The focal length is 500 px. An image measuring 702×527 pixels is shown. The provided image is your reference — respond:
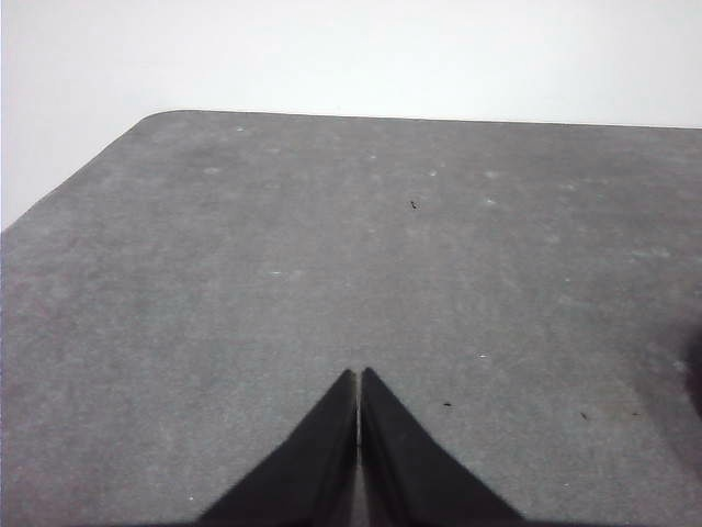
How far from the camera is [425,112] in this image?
70.3cm

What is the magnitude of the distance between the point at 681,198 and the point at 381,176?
0.308 m

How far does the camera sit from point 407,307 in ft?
1.125

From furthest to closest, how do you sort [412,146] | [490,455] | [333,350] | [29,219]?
[412,146] > [29,219] > [333,350] > [490,455]

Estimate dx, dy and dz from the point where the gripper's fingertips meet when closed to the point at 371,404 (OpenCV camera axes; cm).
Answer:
(0.1, -0.1, -2.1)

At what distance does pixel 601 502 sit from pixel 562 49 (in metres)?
0.604

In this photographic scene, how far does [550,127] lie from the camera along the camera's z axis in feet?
2.276

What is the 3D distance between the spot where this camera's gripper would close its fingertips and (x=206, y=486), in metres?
0.144

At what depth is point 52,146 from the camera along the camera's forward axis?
71.9 cm

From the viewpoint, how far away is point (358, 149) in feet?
1.972

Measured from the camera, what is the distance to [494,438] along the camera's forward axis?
0.832 ft

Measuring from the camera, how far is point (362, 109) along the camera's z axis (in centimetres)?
69.9

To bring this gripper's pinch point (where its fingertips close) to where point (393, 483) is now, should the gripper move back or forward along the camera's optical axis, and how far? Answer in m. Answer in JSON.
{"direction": "back", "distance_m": 0.047}

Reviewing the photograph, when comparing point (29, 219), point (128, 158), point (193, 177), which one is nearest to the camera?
point (29, 219)

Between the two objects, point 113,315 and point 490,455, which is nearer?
point 490,455

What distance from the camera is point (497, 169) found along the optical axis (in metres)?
0.560

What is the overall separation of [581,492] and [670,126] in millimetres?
666

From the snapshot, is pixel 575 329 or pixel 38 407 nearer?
pixel 38 407

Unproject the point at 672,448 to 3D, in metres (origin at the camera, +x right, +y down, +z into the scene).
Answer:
(0.158, 0.093, 0.252)

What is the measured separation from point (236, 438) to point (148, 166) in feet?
1.263

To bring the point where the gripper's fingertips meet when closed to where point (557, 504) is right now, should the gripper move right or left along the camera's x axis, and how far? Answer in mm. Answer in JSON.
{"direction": "right", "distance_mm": 88}

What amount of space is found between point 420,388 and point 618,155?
476mm

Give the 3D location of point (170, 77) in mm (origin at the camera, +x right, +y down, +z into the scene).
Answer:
(-254, -251, 674)

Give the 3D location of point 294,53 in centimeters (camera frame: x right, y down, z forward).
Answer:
(-8.6, -27.8, 66.0)

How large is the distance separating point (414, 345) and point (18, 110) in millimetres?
685

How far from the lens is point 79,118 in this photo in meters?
0.699

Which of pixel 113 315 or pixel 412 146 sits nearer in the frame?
pixel 113 315
